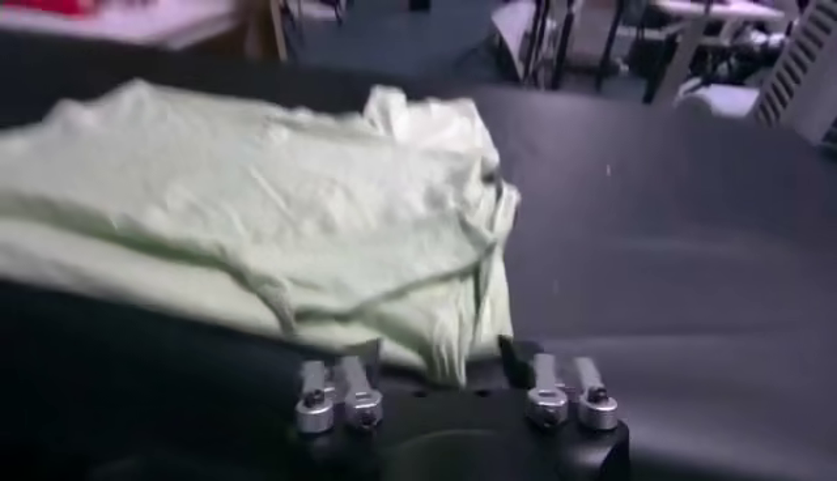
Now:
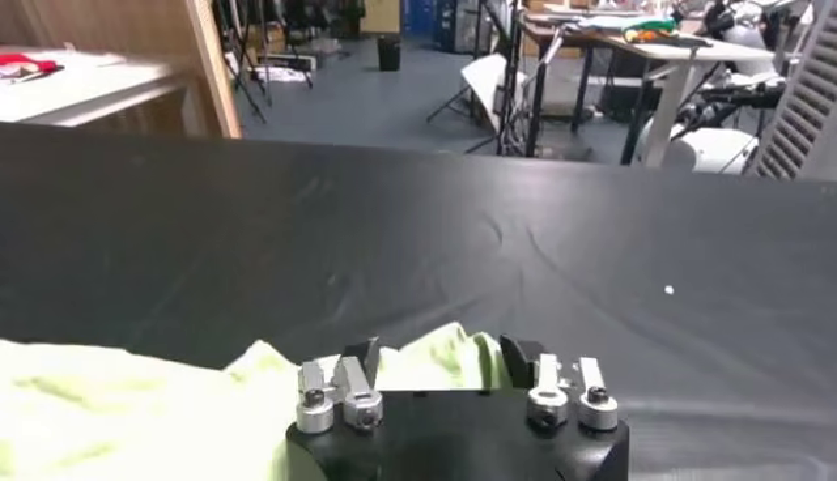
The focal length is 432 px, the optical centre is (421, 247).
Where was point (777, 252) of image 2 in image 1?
[688, 157]
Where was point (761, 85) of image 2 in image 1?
[765, 45]
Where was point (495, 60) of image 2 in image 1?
[525, 6]
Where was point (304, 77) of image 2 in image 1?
[334, 13]
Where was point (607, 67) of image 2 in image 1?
[640, 18]
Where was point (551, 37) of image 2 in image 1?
out of view
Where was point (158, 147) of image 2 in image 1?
[261, 67]
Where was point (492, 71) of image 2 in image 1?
[521, 16]
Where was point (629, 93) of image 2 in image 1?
[655, 47]
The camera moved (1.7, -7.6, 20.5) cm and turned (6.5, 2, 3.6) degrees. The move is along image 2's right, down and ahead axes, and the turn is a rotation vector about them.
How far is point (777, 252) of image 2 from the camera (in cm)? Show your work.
In image 1: (688, 157)
Lens distortion: small
Without the rotation = (688, 157) rotated by (-6.5, -2, -3.6) degrees = (658, 193)
Shift in x = 658 − 777 = -119 px
Pixels from centre = 658 − 421 = 237 px
Depth = (focal length × move right − pixels from centre × move ahead) / shift = (432 × 1.7 − 237 × 20.5) / (-119) = (734.4 − 4858.5) / (-119) = -4124.1 / (-119) = 34.7 cm
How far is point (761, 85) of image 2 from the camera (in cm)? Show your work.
In image 1: (765, 45)
Lens distortion: small
Without the rotation = (765, 45) rotated by (-6.5, -2, -3.6) degrees = (715, 87)
Shift in x = 715 − 761 = -46 px
Pixels from centre = 715 − 421 = 294 px
Depth = (focal length × move right − pixels from centre × move ahead) / shift = (432 × 1.7 − 294 × 20.5) / (-46) = (734.4 − 6027) / (-46) = -5292.6 / (-46) = 115.1 cm
